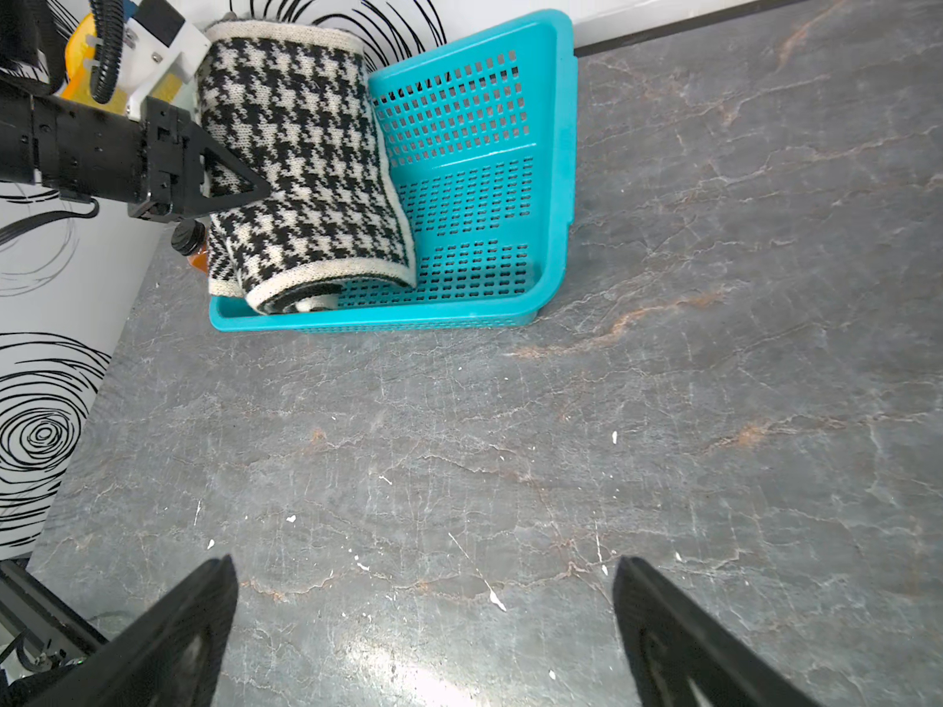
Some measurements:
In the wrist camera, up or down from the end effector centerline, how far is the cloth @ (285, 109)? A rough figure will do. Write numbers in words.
Up by eleven centimetres.
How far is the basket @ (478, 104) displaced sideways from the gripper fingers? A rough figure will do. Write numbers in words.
Right by five centimetres.
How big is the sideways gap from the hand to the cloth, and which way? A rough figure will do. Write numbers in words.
Left by thirteen centimetres.
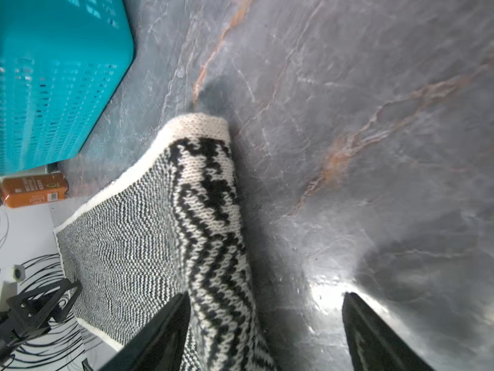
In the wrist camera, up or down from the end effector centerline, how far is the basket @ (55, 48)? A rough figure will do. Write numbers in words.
Up by ten centimetres.
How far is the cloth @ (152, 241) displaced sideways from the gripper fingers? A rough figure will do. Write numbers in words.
Left by twelve centimetres.
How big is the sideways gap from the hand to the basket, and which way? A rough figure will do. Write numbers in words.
Left by fifteen centimetres.
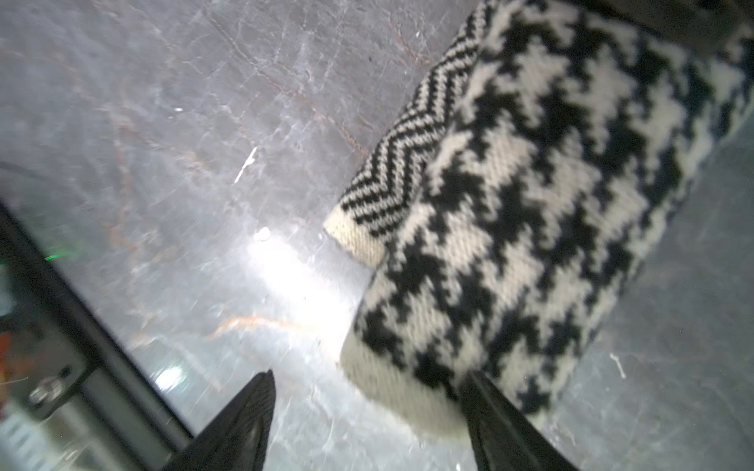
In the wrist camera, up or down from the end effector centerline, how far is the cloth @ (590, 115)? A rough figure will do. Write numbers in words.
Up by eight centimetres.
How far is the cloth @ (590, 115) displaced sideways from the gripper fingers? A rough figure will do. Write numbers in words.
Right by eight centimetres.
